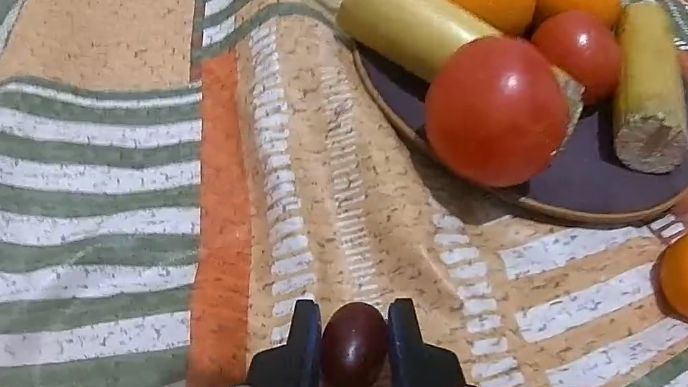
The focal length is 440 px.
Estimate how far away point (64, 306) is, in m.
0.130
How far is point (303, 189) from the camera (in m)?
0.157
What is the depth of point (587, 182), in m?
0.171
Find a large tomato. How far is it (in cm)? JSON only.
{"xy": [493, 105], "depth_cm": 12.3}
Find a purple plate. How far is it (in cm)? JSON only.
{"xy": [585, 187], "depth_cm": 16.8}
